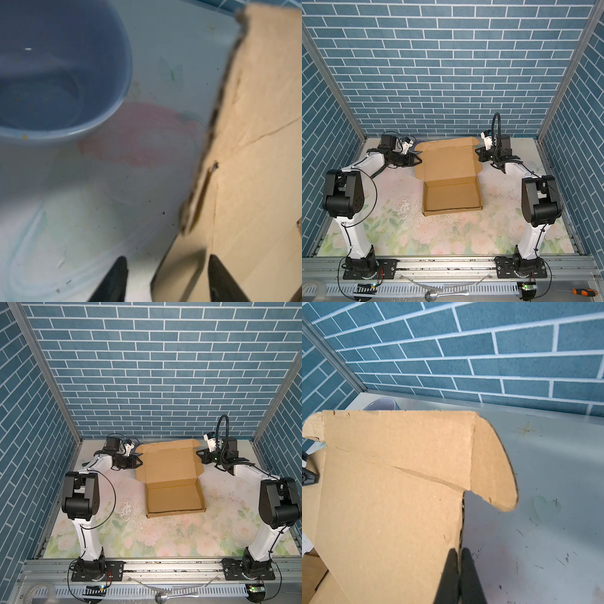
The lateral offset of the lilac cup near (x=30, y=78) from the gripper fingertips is 4.5 in left.
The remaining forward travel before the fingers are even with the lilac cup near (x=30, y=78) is 4.1 in.
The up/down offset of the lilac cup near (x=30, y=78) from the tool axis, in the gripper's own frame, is 3.3 in up.
